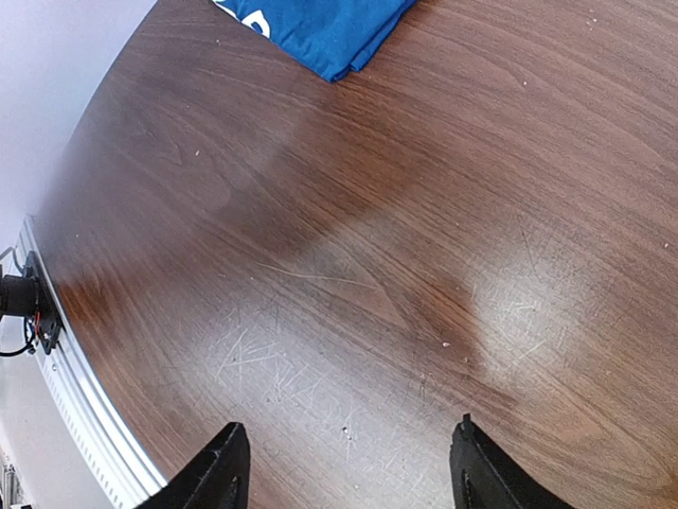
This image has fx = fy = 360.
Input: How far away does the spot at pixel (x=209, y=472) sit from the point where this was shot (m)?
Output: roughly 0.065 m
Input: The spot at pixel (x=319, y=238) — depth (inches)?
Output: roughly 10.1 in
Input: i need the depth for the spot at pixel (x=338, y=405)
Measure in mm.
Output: roughly 230 mm
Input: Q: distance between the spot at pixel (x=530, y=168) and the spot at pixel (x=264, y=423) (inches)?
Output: roughly 10.3 in
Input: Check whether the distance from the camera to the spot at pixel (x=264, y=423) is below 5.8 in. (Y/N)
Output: N
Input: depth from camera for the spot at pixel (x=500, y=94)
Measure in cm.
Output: roughly 22.3 cm
